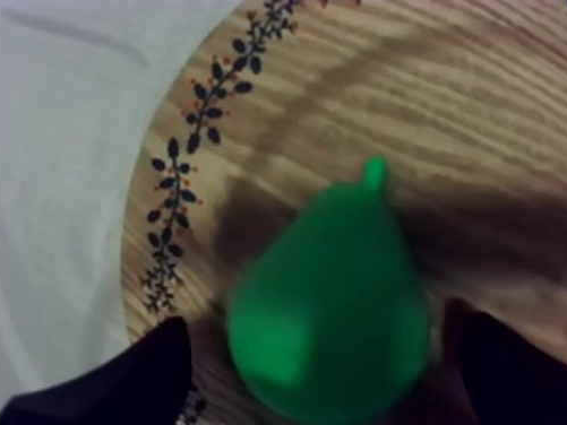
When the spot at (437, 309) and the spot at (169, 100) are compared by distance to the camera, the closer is the spot at (437, 309).
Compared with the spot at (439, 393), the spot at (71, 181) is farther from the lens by 2.9 in.
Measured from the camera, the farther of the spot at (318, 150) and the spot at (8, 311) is the spot at (8, 311).
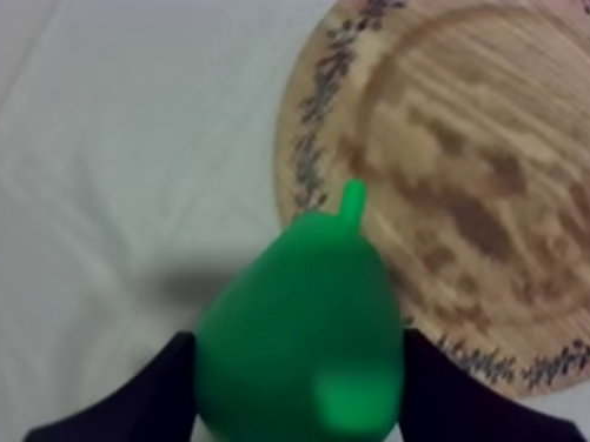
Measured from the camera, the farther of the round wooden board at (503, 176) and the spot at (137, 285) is the spot at (137, 285).
